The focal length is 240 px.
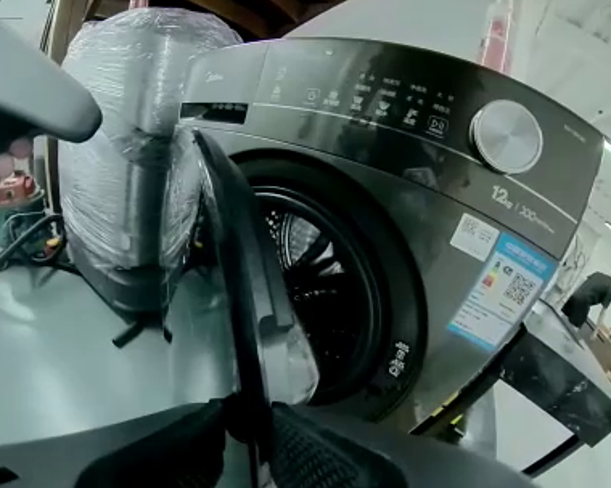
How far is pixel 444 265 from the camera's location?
239 millimetres

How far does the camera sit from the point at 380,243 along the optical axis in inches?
10.72

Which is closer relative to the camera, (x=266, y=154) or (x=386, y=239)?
(x=386, y=239)

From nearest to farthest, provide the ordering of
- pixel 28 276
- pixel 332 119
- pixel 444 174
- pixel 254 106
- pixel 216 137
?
1. pixel 444 174
2. pixel 332 119
3. pixel 254 106
4. pixel 216 137
5. pixel 28 276

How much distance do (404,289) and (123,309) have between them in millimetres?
929

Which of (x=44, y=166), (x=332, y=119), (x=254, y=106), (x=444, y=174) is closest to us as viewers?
(x=444, y=174)

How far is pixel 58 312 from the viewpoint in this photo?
0.630 metres

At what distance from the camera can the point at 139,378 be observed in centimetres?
57.4

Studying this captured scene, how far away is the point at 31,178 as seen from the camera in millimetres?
755

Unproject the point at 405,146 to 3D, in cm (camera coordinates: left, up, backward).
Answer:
(-10.0, 9.6, -23.8)

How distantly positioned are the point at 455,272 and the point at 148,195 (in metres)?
0.783

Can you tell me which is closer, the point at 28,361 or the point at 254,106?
the point at 254,106

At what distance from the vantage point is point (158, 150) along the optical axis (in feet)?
2.096

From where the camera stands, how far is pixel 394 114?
0.237m

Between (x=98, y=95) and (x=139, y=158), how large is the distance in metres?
0.256

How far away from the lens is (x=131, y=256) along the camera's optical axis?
0.677m

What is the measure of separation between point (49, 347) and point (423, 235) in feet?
3.551

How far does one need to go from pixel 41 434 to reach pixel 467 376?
3.176 feet

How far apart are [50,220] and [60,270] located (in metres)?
0.271

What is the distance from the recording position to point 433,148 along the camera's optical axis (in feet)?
0.748

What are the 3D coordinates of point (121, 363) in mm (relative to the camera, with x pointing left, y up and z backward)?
(595, -385, -585)

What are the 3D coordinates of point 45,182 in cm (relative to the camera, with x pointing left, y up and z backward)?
(148.7, 45.4, -94.3)
